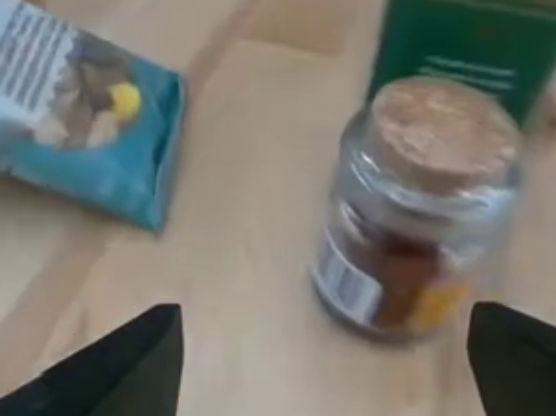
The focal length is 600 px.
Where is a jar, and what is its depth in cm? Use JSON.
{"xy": [426, 177], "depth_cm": 12.4}
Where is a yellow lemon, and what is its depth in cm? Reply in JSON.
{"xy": [124, 92], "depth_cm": 18.9}
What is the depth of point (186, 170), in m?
0.201
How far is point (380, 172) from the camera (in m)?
0.127
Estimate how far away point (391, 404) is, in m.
0.151
